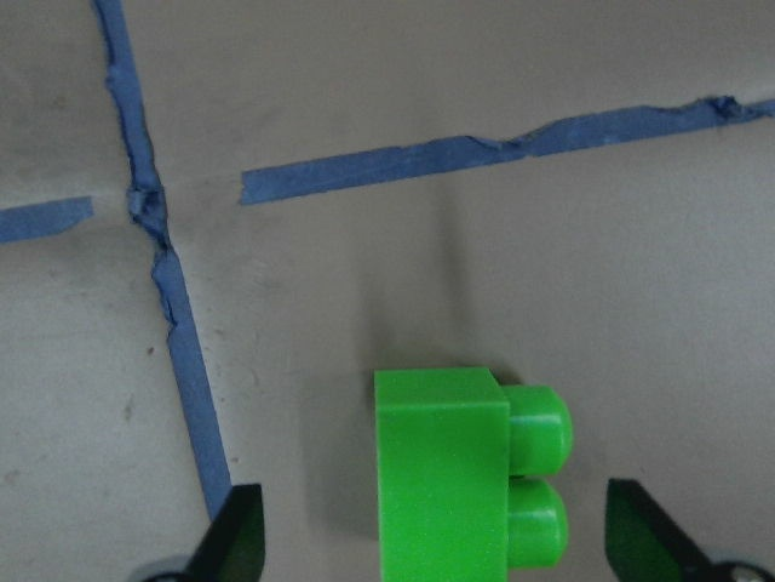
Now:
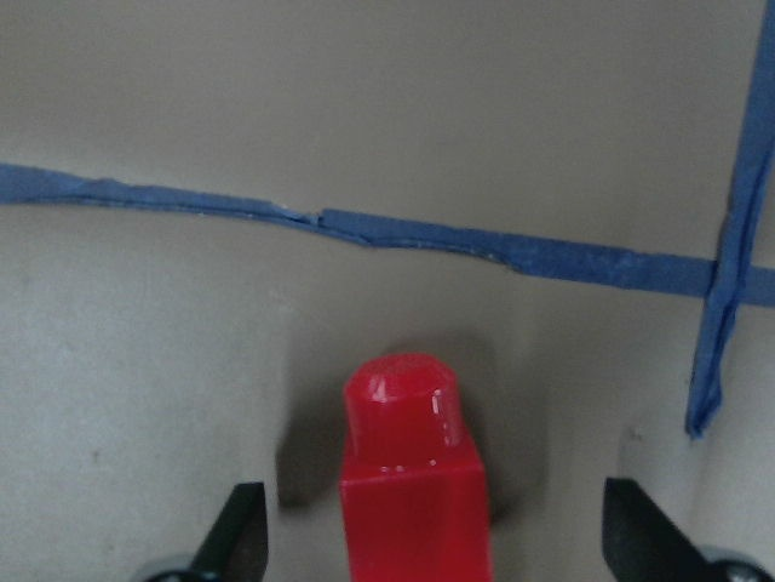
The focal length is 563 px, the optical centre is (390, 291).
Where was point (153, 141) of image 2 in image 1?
out of view
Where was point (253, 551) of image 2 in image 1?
on the gripper
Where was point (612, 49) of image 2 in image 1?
out of view
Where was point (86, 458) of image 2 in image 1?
out of view
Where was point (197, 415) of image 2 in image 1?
out of view
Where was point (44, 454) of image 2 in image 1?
out of view
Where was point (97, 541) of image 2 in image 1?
out of view
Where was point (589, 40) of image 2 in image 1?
out of view
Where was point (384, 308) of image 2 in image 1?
out of view
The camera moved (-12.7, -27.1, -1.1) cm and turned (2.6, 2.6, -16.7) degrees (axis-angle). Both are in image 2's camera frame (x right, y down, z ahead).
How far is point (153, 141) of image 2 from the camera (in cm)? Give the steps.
Match in image 1: out of view, so can't triangulate
Depth by eye ≈ 13.7 cm
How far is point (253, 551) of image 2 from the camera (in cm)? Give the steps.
Match in image 1: it moves with the camera, so can't triangulate
Depth by eye ≈ 13.4 cm
